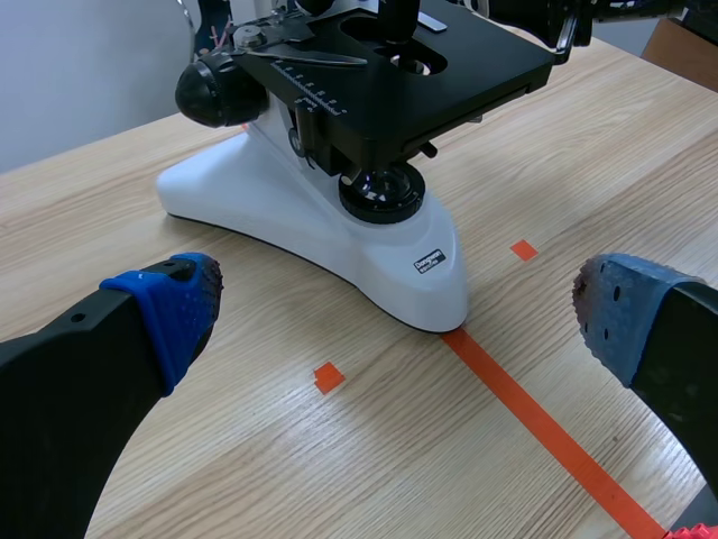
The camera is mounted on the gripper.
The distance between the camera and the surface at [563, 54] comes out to 12.0 in.
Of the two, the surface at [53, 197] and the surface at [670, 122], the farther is the surface at [670, 122].
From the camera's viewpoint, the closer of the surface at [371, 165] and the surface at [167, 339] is the surface at [167, 339].
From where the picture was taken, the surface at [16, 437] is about 2.4 in away.
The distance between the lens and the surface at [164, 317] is 3.6 in.
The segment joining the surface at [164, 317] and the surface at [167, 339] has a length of 0.2 in.
